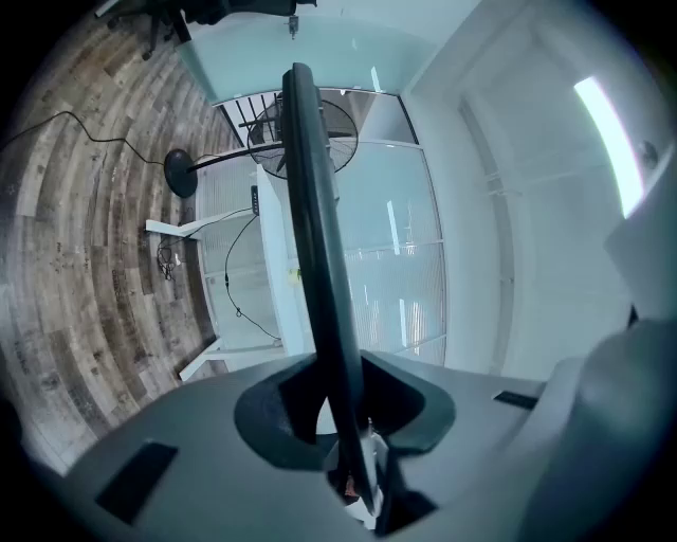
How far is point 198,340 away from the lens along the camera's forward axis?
0.914m

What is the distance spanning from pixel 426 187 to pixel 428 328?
146.2 cm

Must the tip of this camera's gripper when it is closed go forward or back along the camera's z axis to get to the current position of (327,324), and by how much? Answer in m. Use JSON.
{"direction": "back", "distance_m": 0.033}

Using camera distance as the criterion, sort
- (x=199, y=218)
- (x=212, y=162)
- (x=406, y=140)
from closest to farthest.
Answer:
(x=212, y=162) < (x=199, y=218) < (x=406, y=140)

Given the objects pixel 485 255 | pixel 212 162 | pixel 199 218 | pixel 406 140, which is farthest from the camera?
pixel 485 255

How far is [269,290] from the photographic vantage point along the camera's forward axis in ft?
3.896

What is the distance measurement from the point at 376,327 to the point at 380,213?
1032 millimetres

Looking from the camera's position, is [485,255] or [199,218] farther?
[485,255]

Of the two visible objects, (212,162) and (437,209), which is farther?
(437,209)

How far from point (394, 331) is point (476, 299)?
116.6 cm

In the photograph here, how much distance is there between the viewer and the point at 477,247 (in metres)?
1.499

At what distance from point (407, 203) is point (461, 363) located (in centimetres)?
213.6

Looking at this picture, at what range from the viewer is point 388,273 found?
1.384 m

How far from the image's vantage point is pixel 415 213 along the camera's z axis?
53.93 inches

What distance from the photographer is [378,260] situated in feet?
4.452

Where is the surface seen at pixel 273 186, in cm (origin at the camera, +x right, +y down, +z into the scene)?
(-52.9, -69.7, 113.5)

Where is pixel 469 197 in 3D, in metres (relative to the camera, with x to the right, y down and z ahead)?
(1.492, -0.875, 1.428)

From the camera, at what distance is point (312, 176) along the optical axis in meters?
0.070

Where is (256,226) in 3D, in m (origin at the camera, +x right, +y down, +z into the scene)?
(-0.641, -0.368, 1.126)

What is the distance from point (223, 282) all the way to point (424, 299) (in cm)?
183.4

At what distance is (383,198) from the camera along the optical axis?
130.5cm

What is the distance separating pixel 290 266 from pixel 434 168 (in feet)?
5.598

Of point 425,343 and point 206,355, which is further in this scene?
point 425,343

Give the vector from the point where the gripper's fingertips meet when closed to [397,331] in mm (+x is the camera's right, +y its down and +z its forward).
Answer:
(558, 519, 1345)

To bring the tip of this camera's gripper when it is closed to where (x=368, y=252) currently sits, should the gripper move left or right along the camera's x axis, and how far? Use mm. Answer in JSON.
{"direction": "right", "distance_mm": 242}

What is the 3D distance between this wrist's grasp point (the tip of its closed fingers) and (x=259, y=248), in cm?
123.4

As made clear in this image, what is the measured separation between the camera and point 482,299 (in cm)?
158.7
